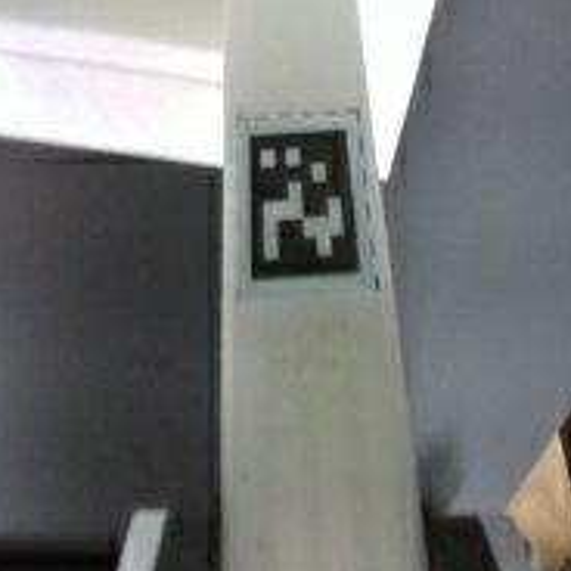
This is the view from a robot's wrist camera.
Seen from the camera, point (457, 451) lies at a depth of 352 millimeters.
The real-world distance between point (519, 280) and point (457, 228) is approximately 47 millimeters.
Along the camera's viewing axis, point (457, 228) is 240 millimeters out.
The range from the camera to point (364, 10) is 150 millimeters.
